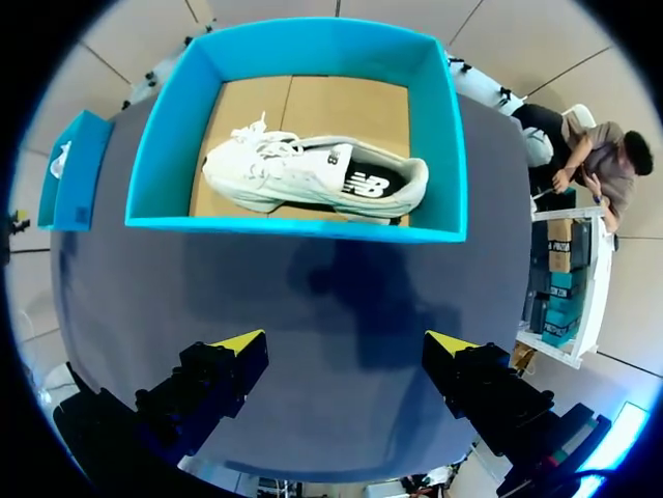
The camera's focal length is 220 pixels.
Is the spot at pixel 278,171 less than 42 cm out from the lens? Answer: Yes
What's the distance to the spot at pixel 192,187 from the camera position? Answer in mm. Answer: 282
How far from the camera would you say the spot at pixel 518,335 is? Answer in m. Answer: 1.003
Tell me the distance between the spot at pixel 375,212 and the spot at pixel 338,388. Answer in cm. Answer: 29.5
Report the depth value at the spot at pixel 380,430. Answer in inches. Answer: 13.4
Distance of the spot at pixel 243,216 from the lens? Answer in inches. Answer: 11.6
